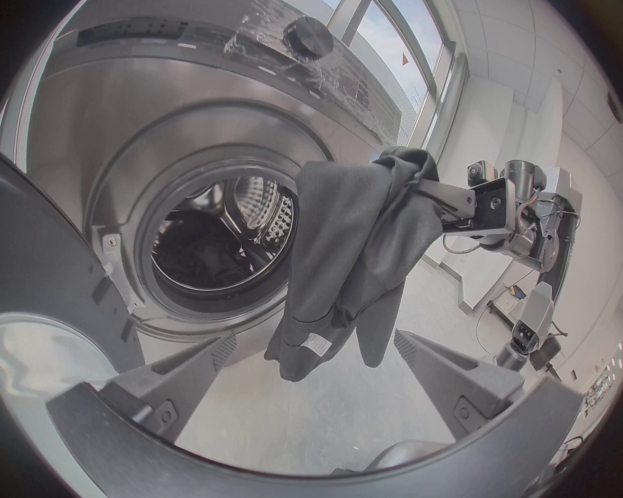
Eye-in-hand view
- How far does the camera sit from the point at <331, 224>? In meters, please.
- 0.125 meters
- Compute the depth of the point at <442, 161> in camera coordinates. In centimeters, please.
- 164.2 centimeters
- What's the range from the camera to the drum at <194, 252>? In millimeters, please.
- 395 millimeters
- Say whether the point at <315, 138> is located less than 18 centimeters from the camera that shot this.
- No
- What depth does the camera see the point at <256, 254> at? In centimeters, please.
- 56.4 centimeters
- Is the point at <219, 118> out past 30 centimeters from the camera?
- No
